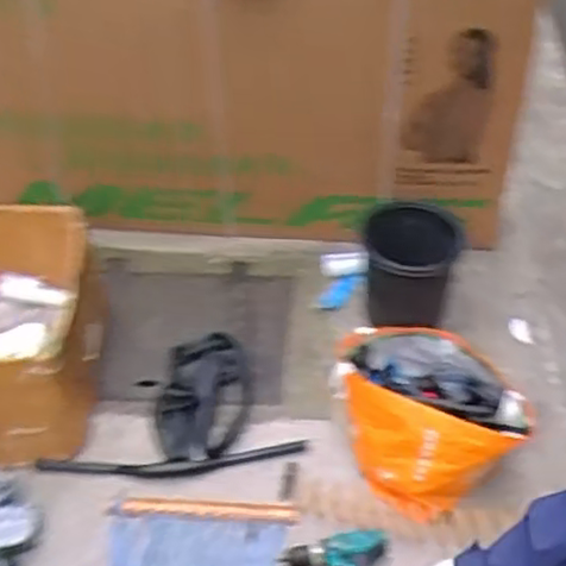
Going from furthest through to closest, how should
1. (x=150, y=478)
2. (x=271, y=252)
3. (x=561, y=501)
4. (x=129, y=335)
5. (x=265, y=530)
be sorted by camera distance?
(x=271, y=252) > (x=129, y=335) > (x=150, y=478) > (x=265, y=530) > (x=561, y=501)

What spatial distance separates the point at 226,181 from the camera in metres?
2.038

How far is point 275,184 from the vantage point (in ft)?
6.674

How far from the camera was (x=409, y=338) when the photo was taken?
1604 millimetres

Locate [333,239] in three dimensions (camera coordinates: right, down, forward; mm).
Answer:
(128, -108, 2030)

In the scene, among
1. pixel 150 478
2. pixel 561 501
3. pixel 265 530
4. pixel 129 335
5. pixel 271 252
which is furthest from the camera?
pixel 271 252

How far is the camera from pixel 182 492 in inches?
61.69

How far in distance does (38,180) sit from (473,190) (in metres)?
1.096

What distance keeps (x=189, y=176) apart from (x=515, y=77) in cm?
82.7

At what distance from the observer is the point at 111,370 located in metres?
1.774

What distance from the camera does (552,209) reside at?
2.141 metres

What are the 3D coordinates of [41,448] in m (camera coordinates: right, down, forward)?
(-0.474, 0.327, 1.640)

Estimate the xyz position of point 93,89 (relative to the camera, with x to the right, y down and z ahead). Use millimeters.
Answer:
(-426, -437, 1890)

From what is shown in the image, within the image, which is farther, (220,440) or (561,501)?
(220,440)

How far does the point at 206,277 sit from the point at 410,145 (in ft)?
1.925

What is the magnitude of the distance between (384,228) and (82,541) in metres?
0.857

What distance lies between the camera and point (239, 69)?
1834mm

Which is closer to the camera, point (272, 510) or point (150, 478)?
point (272, 510)

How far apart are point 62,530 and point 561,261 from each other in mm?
1329

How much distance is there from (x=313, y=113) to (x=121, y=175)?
1.746 feet

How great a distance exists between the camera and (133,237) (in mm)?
2053

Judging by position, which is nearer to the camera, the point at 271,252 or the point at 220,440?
the point at 220,440

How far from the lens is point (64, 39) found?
1807mm
